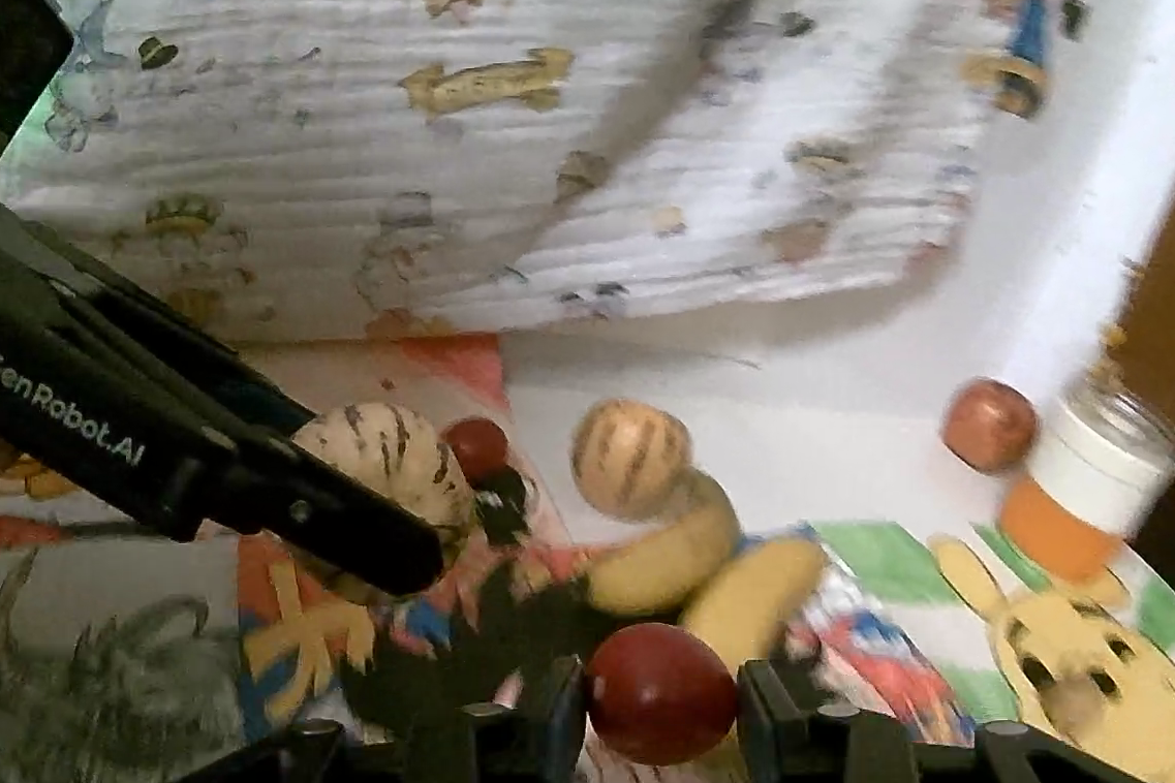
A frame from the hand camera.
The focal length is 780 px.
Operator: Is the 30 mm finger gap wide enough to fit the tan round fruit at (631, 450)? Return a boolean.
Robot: False
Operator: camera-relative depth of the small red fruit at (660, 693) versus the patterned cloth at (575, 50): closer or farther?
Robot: Closer.
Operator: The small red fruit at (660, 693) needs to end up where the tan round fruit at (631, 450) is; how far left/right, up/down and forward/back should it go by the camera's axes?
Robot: Left: 12 mm / up: 55 mm / forward: 180 mm.
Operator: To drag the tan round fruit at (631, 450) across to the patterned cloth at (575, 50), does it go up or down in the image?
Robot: Up.
